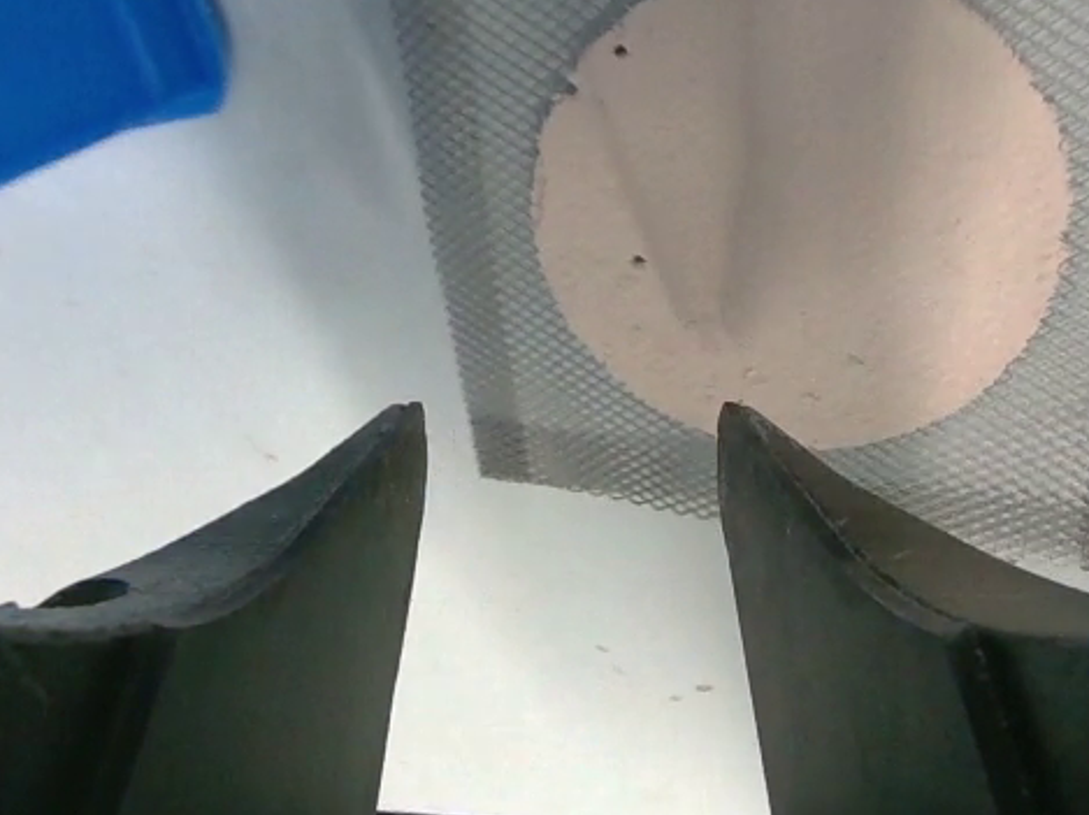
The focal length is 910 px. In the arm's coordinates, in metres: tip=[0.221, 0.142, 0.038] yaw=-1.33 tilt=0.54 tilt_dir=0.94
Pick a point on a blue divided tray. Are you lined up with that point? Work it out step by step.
Blue divided tray: pixel (22, 10)
Where the gripper would land: (618, 355)
Gap right in the picture ≈ -0.074 m
Gap up in the picture ≈ 0.065 m
Picture right, in the arm's axes = (cos(yaw), sin(yaw)) = (cos(-1.33), sin(-1.33)) = (0.238, -0.971)
Picture up, in the arm's axes = (-sin(yaw), cos(yaw)) = (0.971, 0.238)
Move = gap right × picture right + gap up × picture up = -0.074 × (0.238, -0.971) + 0.065 × (0.971, 0.238) = (0.046, 0.087) m
New position = tip + move = (0.221, 0.142) + (0.046, 0.087) = (0.267, 0.229) m
Length of the move = √(0.046² + 0.087²) = 0.098 m
Lined up (within 0.02 m)? 0.098 ≥ 0.02, so no
